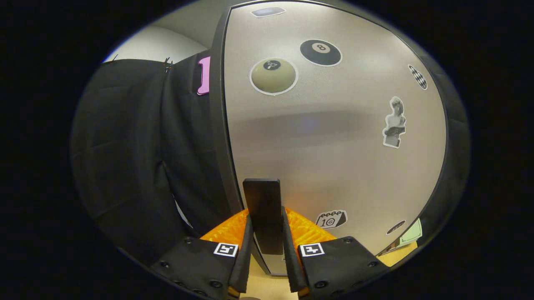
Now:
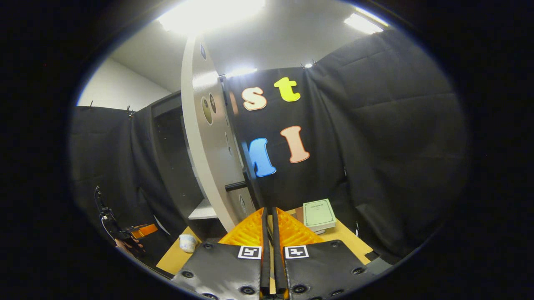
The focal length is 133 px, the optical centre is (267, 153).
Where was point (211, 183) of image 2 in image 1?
moved
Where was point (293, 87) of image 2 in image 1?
hidden
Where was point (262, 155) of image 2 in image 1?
hidden
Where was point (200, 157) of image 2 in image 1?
moved
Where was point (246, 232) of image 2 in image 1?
on the gripper
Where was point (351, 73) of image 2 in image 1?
out of view
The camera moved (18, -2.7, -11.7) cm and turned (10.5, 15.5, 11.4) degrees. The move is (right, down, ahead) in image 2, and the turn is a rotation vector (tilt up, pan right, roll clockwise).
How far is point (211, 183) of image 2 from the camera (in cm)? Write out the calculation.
In image 1: it moved, so can't triangulate
Depth ≈ 10.0 cm
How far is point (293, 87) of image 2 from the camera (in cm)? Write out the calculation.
In image 1: hidden, so can't triangulate
Depth ≈ 109.4 cm
